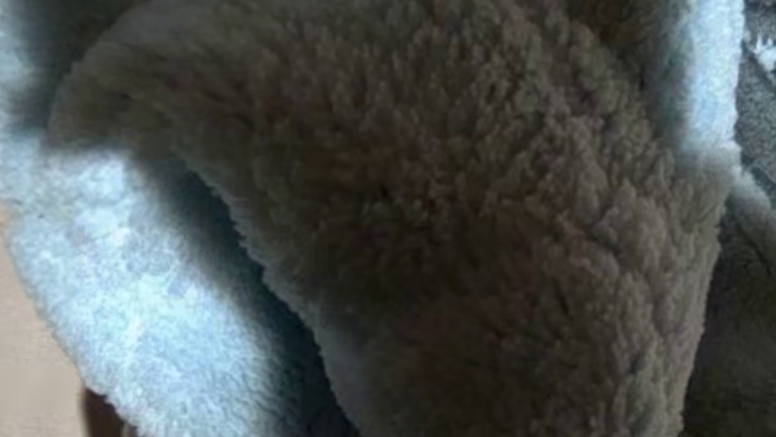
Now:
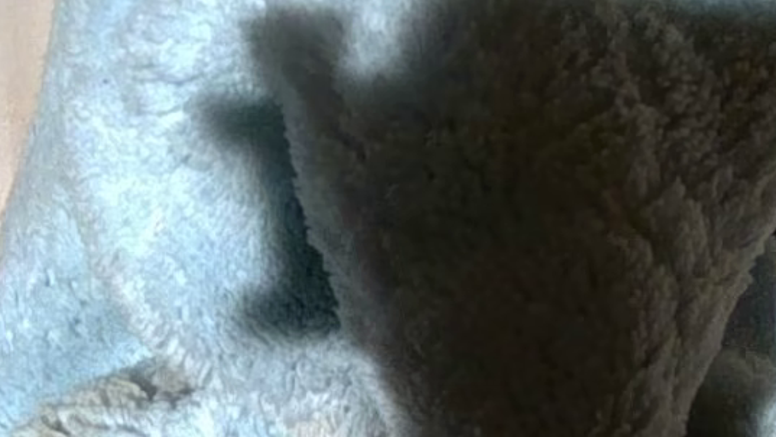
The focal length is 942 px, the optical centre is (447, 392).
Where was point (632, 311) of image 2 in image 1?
moved
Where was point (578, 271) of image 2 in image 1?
moved
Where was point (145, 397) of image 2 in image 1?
moved
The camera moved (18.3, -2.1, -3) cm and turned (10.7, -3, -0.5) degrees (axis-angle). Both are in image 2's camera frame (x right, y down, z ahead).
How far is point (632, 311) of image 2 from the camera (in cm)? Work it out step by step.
In image 1: it moved, so can't triangulate
Estimated depth ≈ 9.2 cm
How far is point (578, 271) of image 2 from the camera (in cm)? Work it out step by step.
In image 1: it moved, so can't triangulate
Estimated depth ≈ 9.2 cm
